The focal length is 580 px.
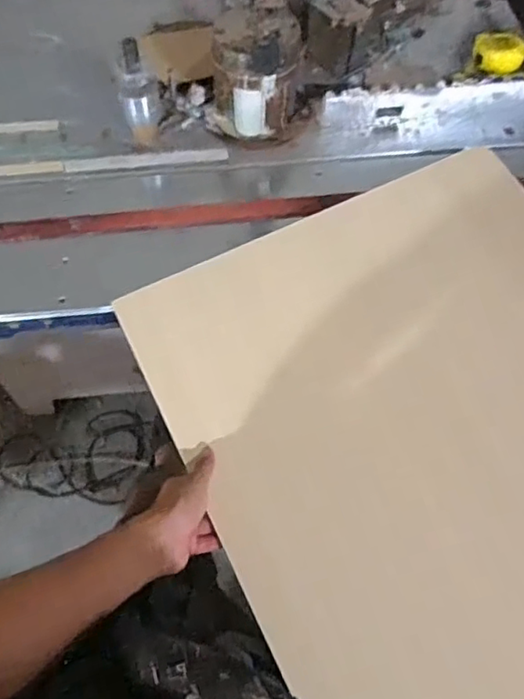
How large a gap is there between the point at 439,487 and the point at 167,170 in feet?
1.83

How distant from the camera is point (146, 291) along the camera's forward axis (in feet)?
2.19

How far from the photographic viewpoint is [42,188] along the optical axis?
0.85 meters

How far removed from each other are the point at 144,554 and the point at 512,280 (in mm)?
527

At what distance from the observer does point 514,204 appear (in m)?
0.74

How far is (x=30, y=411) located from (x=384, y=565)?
1.09m

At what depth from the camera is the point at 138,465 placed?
1424mm

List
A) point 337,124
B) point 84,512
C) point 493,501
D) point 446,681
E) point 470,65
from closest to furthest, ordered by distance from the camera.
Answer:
point 446,681, point 493,501, point 337,124, point 470,65, point 84,512

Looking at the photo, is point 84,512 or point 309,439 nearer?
point 309,439

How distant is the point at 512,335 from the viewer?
2.293 ft

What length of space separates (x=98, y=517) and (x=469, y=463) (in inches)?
38.49

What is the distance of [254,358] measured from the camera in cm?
66.7

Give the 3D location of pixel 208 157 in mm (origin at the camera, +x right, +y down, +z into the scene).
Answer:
(-77, -277, 826)

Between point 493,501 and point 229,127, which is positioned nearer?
point 493,501

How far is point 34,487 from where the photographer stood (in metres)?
1.40

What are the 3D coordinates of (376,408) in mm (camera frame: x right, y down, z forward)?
(127, 65, 658)

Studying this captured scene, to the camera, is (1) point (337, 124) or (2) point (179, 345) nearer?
(2) point (179, 345)

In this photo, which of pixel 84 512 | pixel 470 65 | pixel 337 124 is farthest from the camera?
pixel 84 512

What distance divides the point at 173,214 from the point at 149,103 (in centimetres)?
16.5

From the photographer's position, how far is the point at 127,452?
1496mm

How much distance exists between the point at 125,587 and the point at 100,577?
2.5cm

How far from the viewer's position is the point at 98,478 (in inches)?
56.64

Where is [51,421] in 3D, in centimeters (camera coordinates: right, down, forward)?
(-53.6, 18.1, 146.9)
